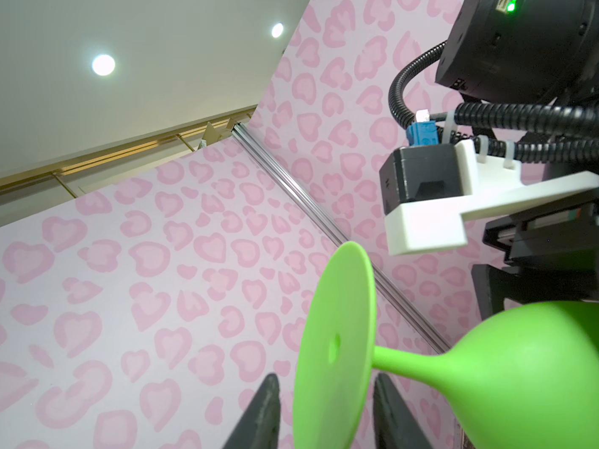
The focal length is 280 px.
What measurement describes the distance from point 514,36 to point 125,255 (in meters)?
0.61

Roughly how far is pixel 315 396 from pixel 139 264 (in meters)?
0.54

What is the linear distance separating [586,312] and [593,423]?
0.04 metres

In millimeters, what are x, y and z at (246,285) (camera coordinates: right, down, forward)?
(-114, 125, 637)

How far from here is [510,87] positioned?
0.468 ft

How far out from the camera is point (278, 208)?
80.4 cm

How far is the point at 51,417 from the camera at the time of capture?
15.79 inches

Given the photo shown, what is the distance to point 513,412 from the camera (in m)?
0.10

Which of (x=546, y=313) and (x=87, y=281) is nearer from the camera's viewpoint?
(x=546, y=313)

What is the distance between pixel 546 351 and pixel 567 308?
0.091 feet

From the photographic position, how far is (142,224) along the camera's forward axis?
1.968 feet

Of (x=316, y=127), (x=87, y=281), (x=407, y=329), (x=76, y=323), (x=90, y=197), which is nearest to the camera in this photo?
(x=76, y=323)

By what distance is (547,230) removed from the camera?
12.7 centimetres

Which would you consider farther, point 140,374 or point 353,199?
point 353,199

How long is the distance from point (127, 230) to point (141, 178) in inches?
5.00

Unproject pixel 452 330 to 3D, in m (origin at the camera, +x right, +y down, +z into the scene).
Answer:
(0.450, 0.292, 0.796)

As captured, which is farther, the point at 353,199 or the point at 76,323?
the point at 353,199

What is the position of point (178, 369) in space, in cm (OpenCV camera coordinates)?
(-20.1, 22.8, 49.6)

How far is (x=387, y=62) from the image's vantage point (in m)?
0.61

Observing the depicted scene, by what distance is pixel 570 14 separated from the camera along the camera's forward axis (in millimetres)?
124

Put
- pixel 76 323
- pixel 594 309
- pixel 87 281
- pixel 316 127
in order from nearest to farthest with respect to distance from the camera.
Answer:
pixel 594 309
pixel 76 323
pixel 87 281
pixel 316 127

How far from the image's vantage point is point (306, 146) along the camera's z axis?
2.592 feet

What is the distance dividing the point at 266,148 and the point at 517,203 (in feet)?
2.58
